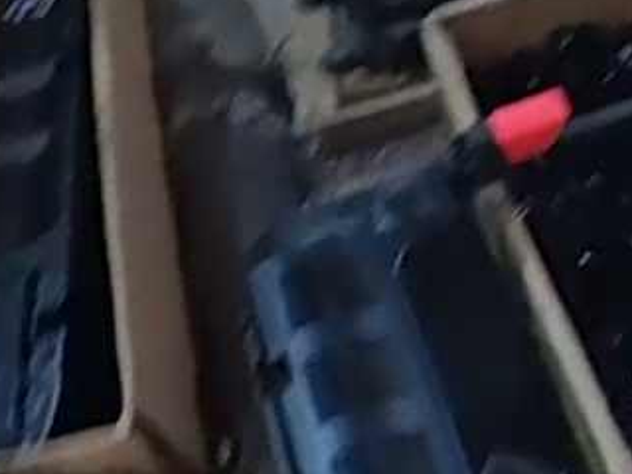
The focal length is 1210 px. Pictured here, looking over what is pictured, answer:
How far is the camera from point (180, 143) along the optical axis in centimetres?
99.3

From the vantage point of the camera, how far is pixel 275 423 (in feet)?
2.586

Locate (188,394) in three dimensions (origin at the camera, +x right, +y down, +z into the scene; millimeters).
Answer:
(-88, 109, 869)

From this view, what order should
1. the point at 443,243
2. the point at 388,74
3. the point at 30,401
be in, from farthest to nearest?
the point at 388,74
the point at 443,243
the point at 30,401

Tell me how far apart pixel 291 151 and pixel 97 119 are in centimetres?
15.3

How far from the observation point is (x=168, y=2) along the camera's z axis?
1.059 meters

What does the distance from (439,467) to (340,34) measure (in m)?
1.347

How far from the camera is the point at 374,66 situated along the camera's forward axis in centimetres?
200.5

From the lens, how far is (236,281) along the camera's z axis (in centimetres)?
87.6

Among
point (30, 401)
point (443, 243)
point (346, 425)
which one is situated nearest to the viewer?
point (346, 425)

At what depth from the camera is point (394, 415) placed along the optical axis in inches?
29.67

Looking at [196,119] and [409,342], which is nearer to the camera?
[409,342]

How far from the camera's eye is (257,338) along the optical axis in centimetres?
81.5

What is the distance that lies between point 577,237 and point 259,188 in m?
0.265

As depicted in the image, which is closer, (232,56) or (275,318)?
(275,318)

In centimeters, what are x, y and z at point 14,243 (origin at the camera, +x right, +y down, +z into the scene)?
(-22.6, 0.4, 94.5)

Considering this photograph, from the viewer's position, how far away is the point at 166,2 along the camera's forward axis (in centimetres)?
106.2

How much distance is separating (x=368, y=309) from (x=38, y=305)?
241 millimetres

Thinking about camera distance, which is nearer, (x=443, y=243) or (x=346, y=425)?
(x=346, y=425)

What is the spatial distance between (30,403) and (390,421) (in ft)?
0.825

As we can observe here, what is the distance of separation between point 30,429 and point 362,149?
0.531m

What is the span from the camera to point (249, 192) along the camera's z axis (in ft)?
3.033

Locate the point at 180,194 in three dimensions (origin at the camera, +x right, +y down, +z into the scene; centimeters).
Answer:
(-10.7, -3.4, 97.8)
